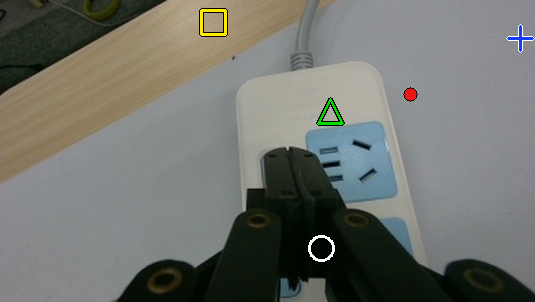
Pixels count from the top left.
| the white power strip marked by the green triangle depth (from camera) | 0.138m |
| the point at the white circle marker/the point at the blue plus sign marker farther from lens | the point at the blue plus sign marker |
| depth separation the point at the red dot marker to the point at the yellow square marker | 0.066m |
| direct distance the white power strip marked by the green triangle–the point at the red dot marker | 0.060m |
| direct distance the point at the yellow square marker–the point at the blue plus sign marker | 0.199m |
